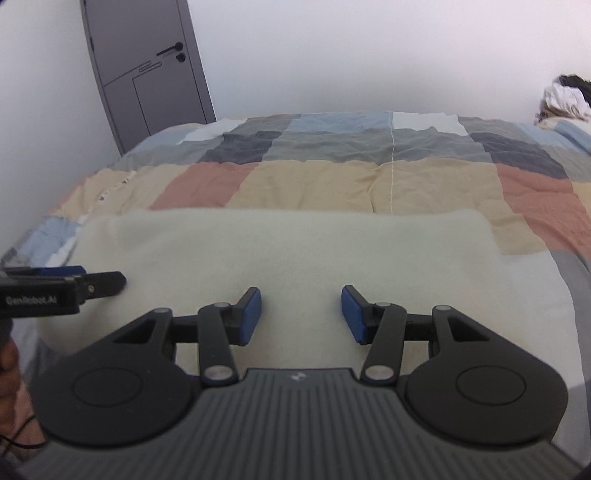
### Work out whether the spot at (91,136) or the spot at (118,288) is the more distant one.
The spot at (91,136)

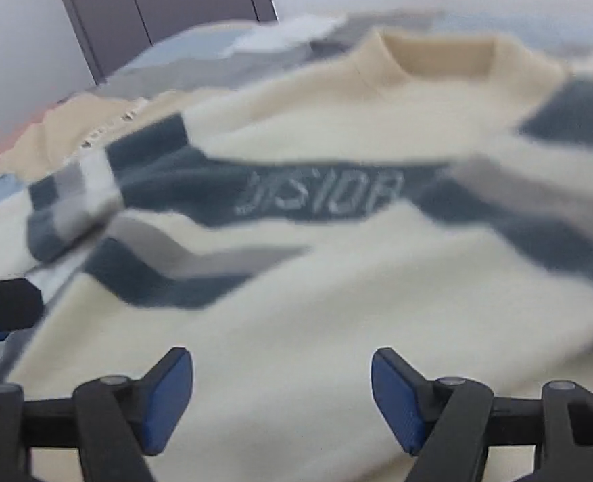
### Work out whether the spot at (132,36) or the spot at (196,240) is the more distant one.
The spot at (132,36)

